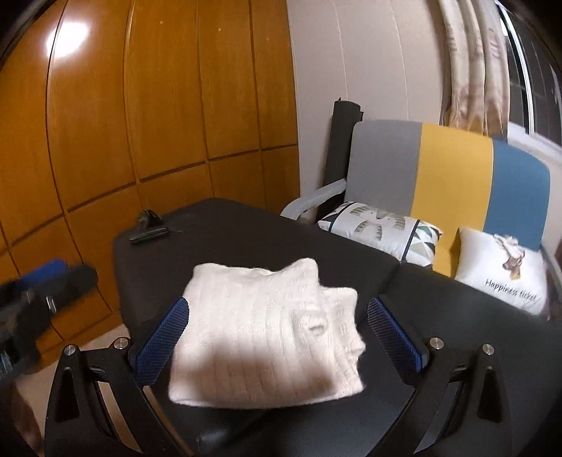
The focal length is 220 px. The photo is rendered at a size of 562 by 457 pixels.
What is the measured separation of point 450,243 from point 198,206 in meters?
1.177

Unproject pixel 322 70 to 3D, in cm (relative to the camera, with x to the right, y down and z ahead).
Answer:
(30.6, -110.5, 112.6)

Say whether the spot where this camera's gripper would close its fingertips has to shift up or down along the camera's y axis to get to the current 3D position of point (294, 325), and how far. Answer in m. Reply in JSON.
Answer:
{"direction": "down", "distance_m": 0.082}

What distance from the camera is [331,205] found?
1.113 meters

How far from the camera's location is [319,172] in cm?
149.4

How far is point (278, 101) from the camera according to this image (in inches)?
49.29

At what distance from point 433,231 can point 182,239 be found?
966 millimetres

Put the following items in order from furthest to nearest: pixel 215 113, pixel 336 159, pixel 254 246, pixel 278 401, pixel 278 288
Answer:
pixel 336 159 → pixel 215 113 → pixel 254 246 → pixel 278 288 → pixel 278 401

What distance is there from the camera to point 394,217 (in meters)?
0.833

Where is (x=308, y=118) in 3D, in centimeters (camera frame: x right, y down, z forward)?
(22.1, -82.2, 137.6)

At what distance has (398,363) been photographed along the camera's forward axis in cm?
7.0

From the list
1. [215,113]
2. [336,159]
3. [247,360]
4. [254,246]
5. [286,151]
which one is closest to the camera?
[247,360]

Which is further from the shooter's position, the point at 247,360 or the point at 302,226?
the point at 302,226

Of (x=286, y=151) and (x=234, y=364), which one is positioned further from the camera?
(x=286, y=151)

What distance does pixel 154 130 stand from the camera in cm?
77.8

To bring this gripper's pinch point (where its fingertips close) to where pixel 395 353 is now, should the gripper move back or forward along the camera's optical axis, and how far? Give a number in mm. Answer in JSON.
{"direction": "back", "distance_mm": 55}

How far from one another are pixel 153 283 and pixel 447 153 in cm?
119.5

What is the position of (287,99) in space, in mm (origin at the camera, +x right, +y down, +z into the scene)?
(71, -943, 1300)

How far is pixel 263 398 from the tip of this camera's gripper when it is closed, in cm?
16.2

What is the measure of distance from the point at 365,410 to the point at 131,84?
4.042 feet

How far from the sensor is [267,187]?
1.413m

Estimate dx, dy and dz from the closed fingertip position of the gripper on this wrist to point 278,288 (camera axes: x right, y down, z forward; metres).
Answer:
(0.000, 0.046, 0.189)

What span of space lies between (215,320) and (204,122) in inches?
39.53

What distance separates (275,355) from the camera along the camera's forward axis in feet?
0.755

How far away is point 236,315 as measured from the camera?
0.281m

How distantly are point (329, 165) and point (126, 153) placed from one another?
1089mm
